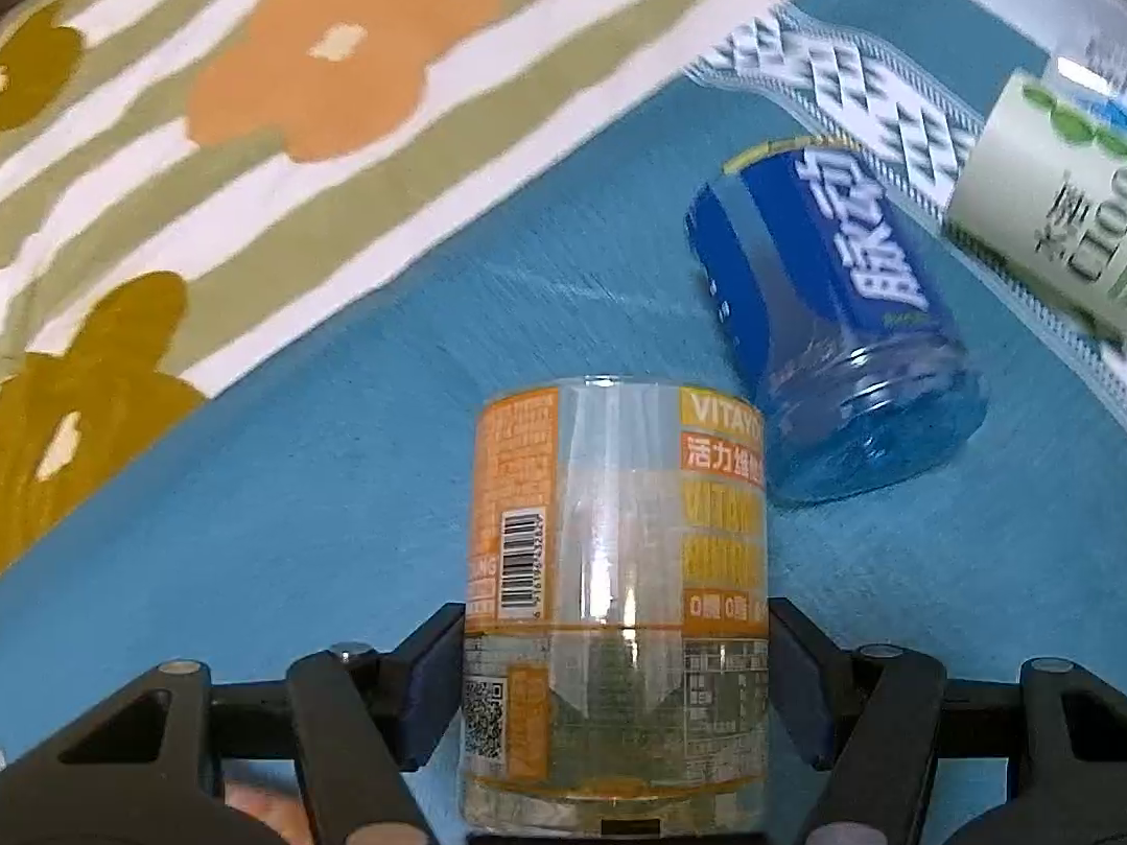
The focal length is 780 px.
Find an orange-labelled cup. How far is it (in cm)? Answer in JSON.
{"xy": [617, 616], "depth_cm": 12.0}
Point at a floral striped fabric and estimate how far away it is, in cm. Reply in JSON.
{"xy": [236, 63], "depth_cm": 57.5}
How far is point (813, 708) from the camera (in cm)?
10.8
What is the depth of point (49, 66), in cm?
58.8
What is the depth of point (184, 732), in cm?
7.7
